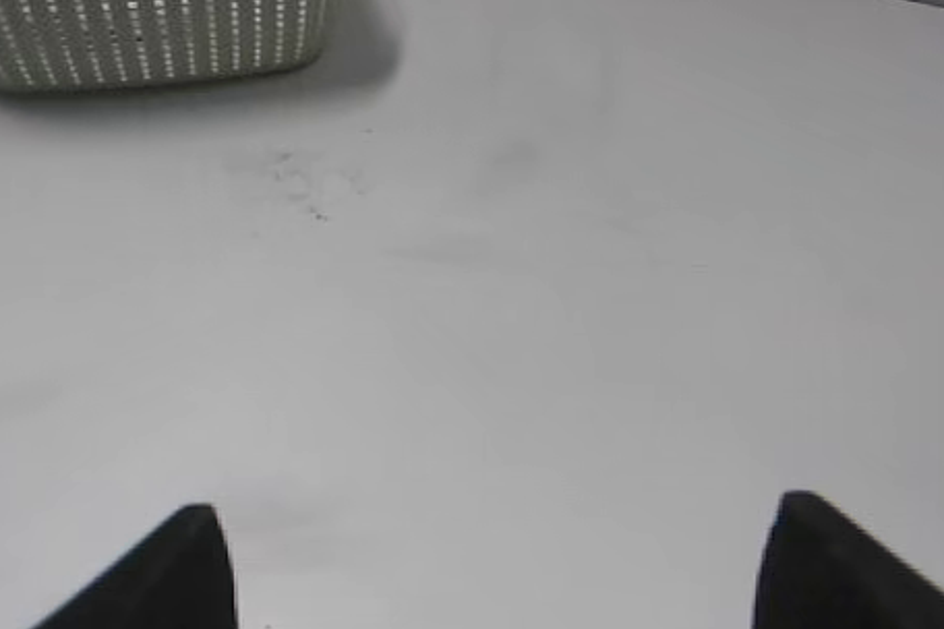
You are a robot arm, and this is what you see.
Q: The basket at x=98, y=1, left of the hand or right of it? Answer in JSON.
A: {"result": "left"}
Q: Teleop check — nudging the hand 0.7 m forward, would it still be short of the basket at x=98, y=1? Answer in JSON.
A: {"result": false}
